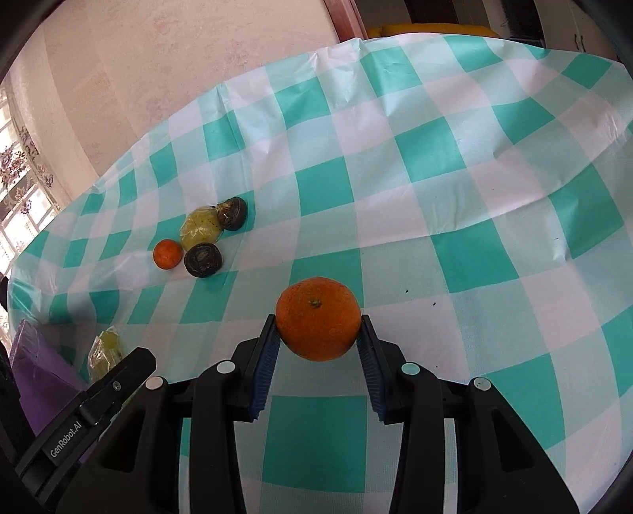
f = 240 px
Please compare the spot at pixel <470, 192> and the spot at pixel <247, 231> and say which is nearer to the camera.

The spot at pixel <470, 192>.

Does the camera see the spot at pixel <506, 174> from a shorter distance than the spot at pixel <324, 169>? Reply YES or NO.

YES.

Camera distance of the spot at pixel <266, 81>?

Approx. 9.2 inches.

Give the depth of the spot at pixel <211, 223> relative to the camera.

Approx. 10.6 inches.

Give me the depth of the spot at pixel <478, 109>.

Approx. 6.5 inches.

